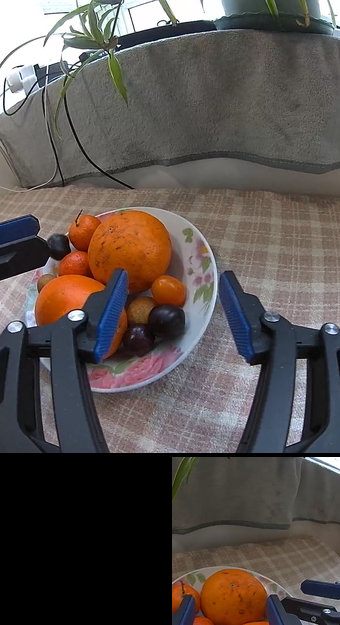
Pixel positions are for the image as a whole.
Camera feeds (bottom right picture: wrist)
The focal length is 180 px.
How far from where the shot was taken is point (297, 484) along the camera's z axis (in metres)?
0.334

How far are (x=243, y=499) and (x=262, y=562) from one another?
0.118m

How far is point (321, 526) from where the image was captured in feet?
1.665

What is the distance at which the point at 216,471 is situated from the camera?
0.838ft

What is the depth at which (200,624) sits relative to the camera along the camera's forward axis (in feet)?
0.479

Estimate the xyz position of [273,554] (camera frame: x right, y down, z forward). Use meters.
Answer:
(0.036, 0.027, 0.358)

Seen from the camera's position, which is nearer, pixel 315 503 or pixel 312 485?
pixel 312 485

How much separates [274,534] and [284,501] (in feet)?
0.319

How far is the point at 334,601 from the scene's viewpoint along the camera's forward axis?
29.0 centimetres

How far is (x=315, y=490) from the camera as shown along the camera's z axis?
1.298ft

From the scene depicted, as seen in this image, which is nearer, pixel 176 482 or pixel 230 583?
pixel 176 482

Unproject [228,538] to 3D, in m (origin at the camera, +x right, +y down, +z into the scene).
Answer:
(-0.053, -0.005, 0.341)

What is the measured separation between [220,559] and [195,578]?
0.091m

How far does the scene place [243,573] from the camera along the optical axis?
0.194m

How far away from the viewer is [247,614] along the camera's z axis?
164 mm

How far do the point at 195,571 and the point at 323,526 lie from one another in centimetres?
42.3

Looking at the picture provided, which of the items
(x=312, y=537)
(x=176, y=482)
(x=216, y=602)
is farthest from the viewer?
(x=312, y=537)
